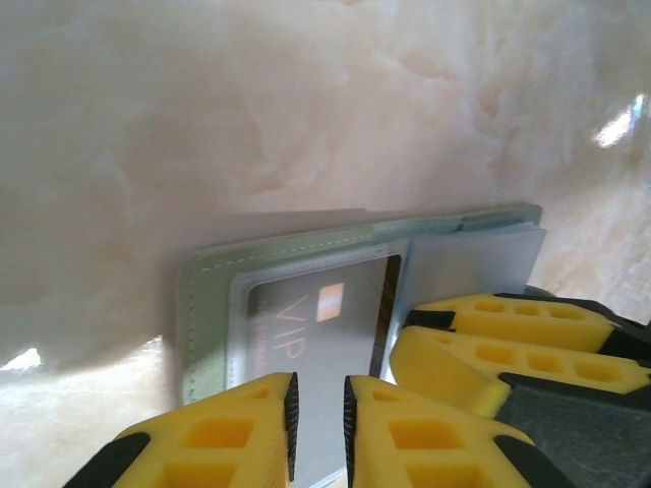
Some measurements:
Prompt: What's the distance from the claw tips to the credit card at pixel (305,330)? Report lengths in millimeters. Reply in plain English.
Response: From the fingertips, the distance to the credit card at pixel (305,330) comes to 23 millimeters.

